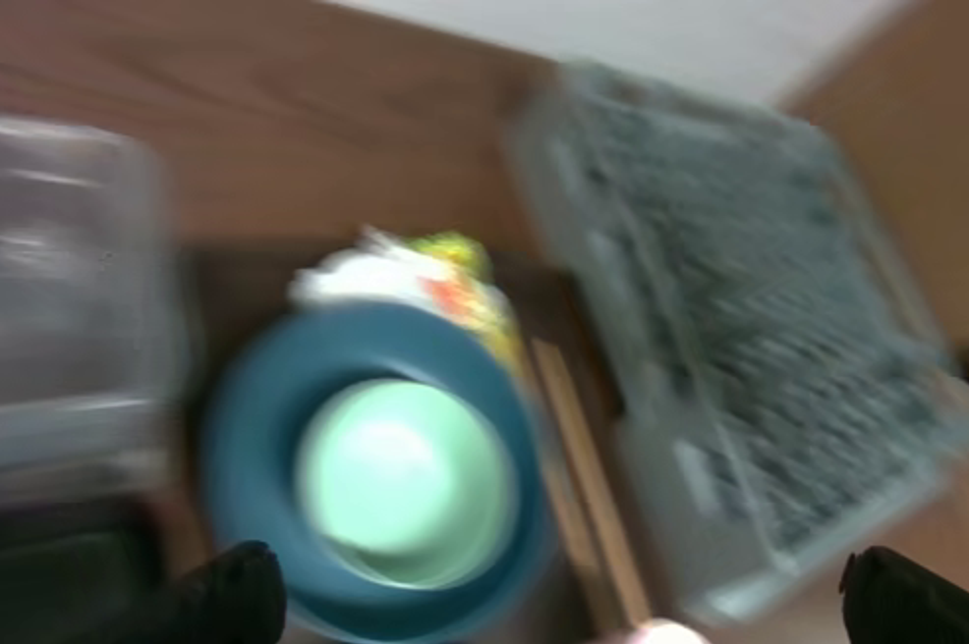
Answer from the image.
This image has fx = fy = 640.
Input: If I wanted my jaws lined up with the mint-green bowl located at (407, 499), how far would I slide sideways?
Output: The lateral move that lines the hand up with the mint-green bowl located at (407, 499) is 9.8 cm to the left.
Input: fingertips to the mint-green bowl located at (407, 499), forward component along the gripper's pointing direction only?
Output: The approach-axis offset between the TCP and the mint-green bowl located at (407, 499) is 25.1 cm.
